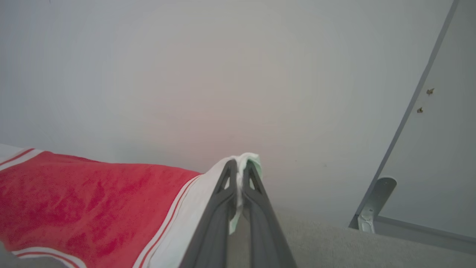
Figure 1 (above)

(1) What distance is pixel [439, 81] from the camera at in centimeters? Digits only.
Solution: 25.5
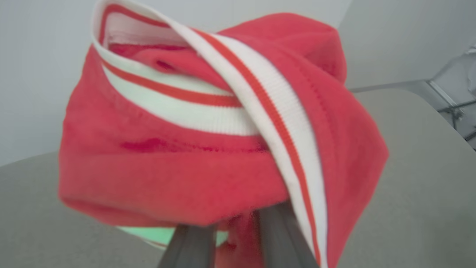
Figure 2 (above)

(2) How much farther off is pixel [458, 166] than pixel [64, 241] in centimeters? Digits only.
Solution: 17.1
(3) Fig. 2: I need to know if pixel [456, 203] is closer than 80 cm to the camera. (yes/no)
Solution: yes
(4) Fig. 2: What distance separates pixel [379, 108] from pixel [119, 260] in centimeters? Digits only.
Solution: 60.5
